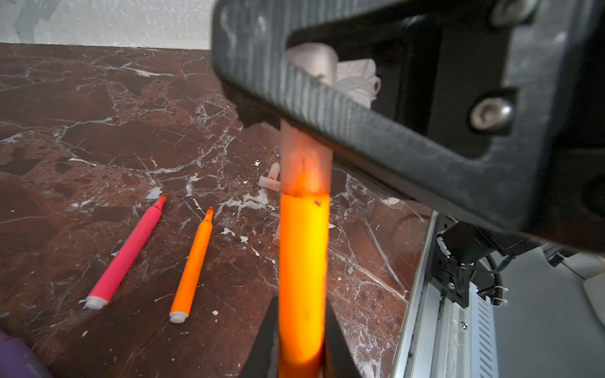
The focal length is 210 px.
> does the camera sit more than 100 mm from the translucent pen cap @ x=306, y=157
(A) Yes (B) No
(B) No
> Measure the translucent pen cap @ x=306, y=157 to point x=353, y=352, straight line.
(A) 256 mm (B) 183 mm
(A) 256 mm
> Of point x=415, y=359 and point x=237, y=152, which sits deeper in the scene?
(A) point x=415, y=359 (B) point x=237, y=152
(B) point x=237, y=152
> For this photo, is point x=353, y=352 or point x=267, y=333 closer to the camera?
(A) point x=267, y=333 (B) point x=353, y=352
(A) point x=267, y=333
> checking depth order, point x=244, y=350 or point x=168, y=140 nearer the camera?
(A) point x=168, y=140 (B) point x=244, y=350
(B) point x=244, y=350
